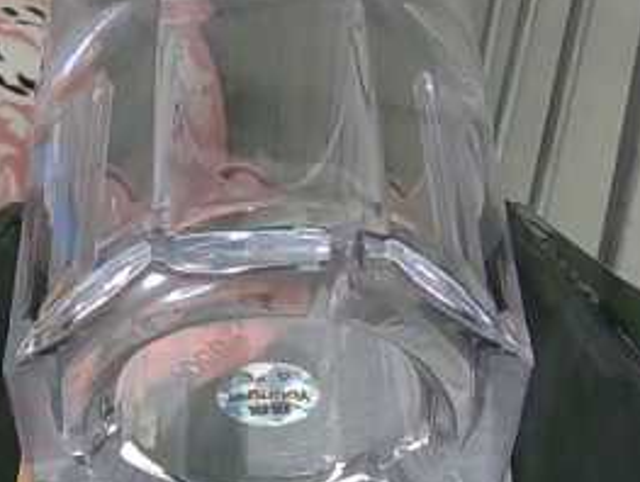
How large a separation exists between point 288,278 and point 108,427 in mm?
29

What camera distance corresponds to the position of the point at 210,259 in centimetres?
10.6

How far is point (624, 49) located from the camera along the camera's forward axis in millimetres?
230

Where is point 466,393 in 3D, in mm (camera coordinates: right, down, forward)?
(17, 18, 118)

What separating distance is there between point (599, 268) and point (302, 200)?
0.04m

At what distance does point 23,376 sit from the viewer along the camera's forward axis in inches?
4.38

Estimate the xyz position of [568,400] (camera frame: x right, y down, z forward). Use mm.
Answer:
(28, 18, 114)

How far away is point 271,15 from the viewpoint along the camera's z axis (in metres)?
0.13

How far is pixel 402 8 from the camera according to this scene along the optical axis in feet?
0.44

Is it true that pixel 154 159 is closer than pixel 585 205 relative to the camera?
Yes

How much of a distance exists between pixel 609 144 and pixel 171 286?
0.538 feet

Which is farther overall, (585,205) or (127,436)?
(585,205)

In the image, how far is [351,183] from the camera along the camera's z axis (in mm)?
114

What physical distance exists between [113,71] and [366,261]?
47mm

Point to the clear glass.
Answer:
(254, 130)

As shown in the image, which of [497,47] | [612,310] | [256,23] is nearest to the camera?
[612,310]

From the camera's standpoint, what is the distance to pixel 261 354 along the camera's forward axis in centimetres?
11.3

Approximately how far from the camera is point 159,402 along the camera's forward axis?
0.379 feet
